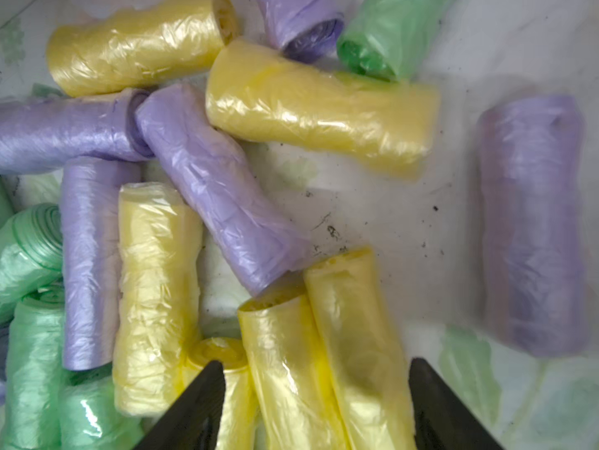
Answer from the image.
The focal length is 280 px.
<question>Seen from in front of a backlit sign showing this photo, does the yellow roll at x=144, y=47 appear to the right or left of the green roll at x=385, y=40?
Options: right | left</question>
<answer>left</answer>
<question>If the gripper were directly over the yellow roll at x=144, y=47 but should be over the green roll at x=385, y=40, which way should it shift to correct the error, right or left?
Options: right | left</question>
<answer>right</answer>
